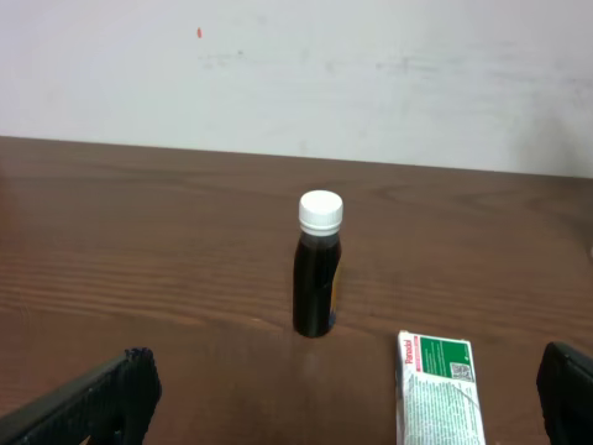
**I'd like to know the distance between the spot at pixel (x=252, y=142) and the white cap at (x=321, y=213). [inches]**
About 15.2 inches, straight-line.

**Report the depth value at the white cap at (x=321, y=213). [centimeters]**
Somewhere near 26.8 centimeters.

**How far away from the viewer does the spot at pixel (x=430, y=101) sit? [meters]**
0.554 meters or so.

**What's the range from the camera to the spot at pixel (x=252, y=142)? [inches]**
The depth is 24.7 inches.

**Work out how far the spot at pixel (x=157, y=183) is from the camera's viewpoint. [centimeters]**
Depth: 54.9 centimeters.

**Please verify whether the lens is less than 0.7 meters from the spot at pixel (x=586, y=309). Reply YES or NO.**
YES

